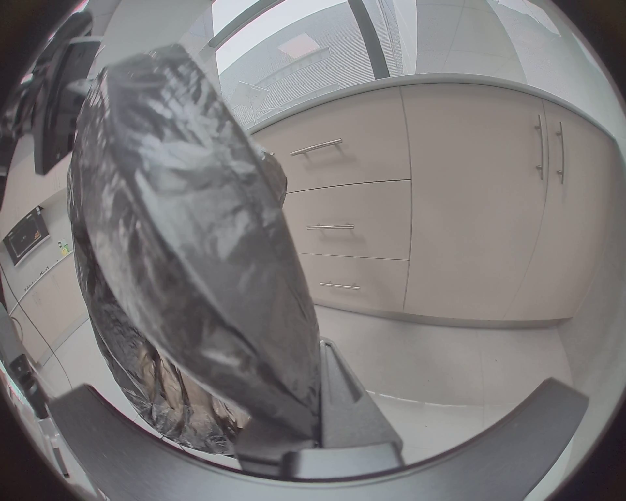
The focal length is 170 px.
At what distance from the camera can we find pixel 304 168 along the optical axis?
464mm

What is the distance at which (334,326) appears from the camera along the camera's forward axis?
69.3 cm

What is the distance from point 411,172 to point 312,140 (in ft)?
0.88

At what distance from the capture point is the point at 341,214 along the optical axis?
0.48 metres

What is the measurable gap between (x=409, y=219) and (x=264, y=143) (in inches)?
19.11

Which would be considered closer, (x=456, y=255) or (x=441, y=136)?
(x=441, y=136)

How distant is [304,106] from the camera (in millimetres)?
352

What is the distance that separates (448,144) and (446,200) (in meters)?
0.13

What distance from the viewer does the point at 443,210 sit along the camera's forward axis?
0.34 meters

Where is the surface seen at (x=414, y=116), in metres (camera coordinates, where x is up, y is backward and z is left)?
(0.296, -0.279, -0.227)

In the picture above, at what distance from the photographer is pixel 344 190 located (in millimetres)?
443

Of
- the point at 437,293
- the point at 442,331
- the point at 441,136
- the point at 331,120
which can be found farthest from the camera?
the point at 442,331

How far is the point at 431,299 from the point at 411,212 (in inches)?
11.64

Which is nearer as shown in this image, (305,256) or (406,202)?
(406,202)

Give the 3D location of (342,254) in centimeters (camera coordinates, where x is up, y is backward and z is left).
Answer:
(-1.3, -54.9, -9.8)

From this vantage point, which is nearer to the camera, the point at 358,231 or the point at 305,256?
the point at 358,231

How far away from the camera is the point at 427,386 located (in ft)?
1.22

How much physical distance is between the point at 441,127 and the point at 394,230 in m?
0.28

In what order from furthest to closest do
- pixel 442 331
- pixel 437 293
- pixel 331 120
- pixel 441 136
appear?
1. pixel 442 331
2. pixel 437 293
3. pixel 331 120
4. pixel 441 136

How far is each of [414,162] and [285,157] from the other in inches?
14.07

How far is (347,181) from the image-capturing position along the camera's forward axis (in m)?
0.43

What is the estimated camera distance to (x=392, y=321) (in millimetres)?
644

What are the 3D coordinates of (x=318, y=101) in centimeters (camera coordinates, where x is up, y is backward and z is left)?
(36.7, -33.3, -1.3)
